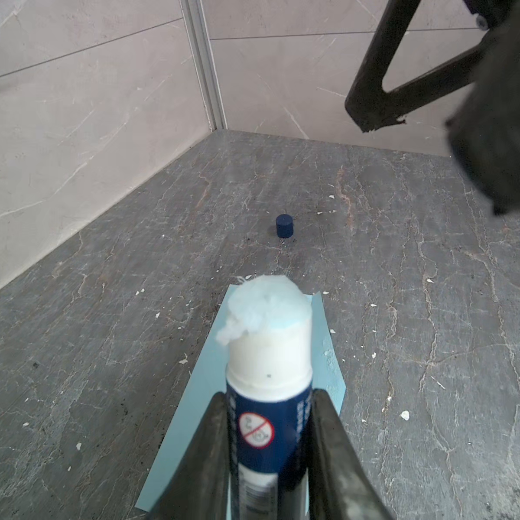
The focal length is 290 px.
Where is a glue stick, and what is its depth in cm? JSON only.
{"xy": [267, 331], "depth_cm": 6.7}
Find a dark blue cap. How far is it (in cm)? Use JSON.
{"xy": [284, 221], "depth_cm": 43.0}
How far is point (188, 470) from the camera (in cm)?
6.6
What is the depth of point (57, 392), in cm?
31.1
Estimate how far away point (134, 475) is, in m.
0.251
